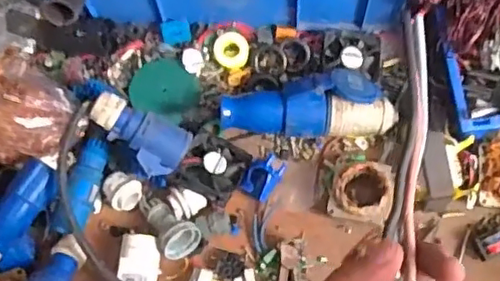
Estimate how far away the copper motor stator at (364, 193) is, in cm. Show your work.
Endpoints: (331, 184), (393, 196)
True span ≈ 8.3 cm
Apparent span = √((393 - 331)² + (196 - 184)²) = 63 px
Focal length ≈ 590 px
Distance from the camera = focal length · true span / apparent span = 590 · 8.3 / 63 = 77.7 cm
